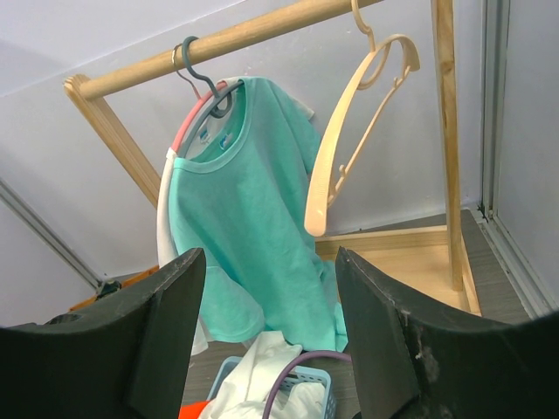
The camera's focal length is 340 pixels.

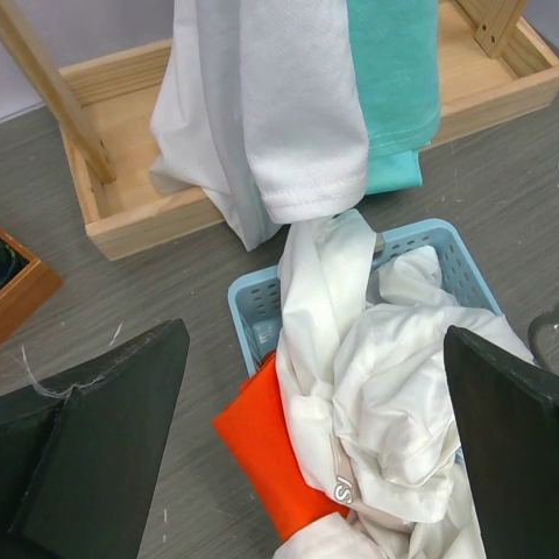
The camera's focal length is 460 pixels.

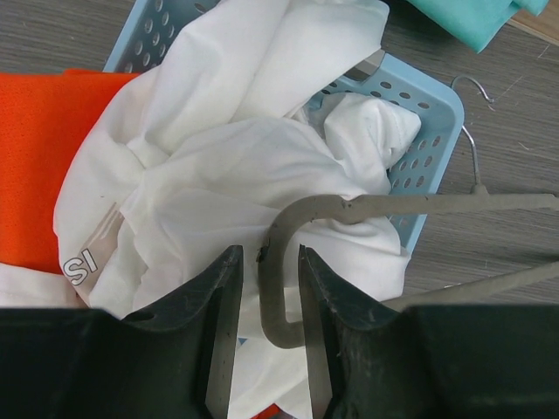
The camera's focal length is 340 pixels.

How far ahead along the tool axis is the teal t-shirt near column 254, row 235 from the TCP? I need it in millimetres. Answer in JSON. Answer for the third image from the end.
{"answer_mm": 245}
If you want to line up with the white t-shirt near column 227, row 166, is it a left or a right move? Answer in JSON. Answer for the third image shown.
{"answer": "left"}
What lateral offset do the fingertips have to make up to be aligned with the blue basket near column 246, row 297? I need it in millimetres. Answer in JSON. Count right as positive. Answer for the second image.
{"right_mm": -64}
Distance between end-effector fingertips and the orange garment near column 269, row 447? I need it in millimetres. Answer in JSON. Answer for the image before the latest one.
{"answer_mm": 187}
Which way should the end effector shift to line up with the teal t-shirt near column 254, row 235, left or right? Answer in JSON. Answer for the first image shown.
{"answer": "left"}
